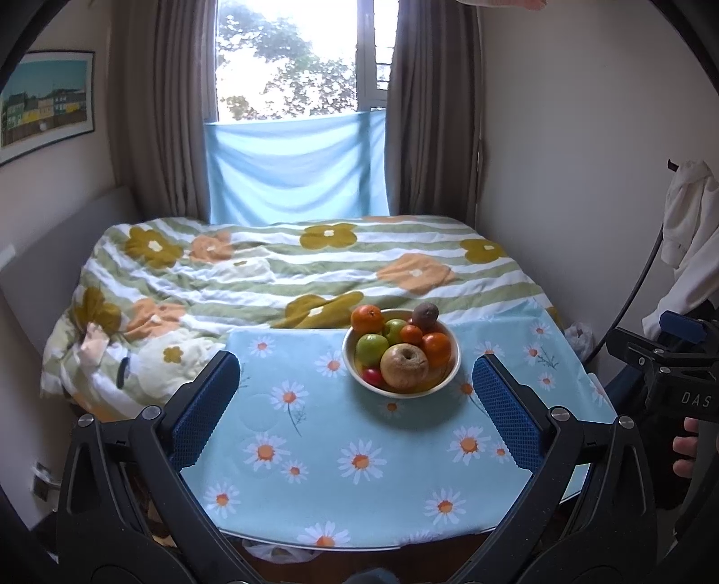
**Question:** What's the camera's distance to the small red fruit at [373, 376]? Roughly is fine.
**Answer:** Its depth is about 40cm.

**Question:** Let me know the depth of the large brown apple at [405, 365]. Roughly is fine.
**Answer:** Looks like 37cm.

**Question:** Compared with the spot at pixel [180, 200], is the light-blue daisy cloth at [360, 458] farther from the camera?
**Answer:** No

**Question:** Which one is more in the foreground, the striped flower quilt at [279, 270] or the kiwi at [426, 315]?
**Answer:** Should be the kiwi.

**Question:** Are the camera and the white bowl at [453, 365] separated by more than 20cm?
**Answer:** Yes

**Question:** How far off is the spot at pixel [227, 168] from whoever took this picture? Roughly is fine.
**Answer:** I'd estimate 147cm.

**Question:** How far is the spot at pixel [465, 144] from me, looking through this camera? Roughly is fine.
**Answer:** Close to 142cm.

